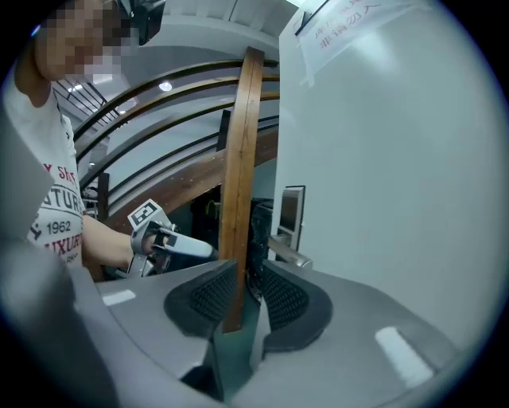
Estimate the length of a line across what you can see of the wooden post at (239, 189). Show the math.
Real span ≈ 15.8 cm
Endpoints: (222, 188), (250, 190)
Span in pixels = sqrt((250 - 222)^2 + (190 - 188)^2) = 28 px
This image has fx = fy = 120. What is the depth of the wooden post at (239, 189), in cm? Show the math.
Distance = focal length * real span / span in pixels = 120 * 15.8 / 28 = 67.7 cm
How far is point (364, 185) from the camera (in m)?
0.129
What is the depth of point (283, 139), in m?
0.329
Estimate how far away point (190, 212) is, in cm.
132.6
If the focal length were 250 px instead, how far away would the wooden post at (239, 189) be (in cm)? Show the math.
Distance = focal length * real span / span in pixels = 250 * 15.8 / 28 = 141.1 cm
